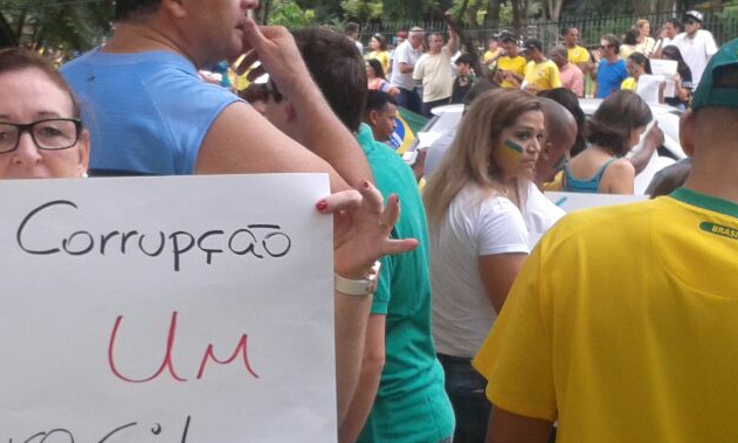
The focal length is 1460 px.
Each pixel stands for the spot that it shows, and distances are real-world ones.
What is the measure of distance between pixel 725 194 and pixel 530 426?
20.2 inches

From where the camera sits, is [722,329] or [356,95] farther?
[356,95]

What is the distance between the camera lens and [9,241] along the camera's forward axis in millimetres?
2119

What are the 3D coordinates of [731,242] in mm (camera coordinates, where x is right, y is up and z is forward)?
(579, -34, 2370)

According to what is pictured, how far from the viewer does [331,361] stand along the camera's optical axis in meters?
2.22

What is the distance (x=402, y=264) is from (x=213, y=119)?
3.54ft

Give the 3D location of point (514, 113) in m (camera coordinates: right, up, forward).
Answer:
(0.47, 0.35, 4.78)

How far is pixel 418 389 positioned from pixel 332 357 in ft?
4.65

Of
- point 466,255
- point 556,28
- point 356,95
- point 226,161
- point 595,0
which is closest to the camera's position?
point 226,161

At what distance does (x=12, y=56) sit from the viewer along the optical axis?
8.03ft

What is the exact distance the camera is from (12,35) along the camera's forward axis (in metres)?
5.27

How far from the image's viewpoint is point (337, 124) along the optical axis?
2968mm

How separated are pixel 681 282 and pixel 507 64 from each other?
695 inches

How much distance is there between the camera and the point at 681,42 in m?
20.2

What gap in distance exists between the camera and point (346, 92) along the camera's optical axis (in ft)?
12.4

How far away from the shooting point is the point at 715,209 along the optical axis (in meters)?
2.41

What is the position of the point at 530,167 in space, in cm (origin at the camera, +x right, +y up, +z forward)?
(53, 18, 484)

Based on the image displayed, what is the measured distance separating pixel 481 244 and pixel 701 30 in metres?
16.4

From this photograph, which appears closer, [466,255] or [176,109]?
[176,109]

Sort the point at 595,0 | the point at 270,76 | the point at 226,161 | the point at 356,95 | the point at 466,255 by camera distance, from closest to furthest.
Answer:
1. the point at 226,161
2. the point at 270,76
3. the point at 356,95
4. the point at 466,255
5. the point at 595,0

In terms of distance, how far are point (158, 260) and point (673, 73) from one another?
52.2 ft

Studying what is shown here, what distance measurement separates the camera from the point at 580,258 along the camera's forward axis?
244cm

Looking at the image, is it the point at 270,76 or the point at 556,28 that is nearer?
the point at 270,76
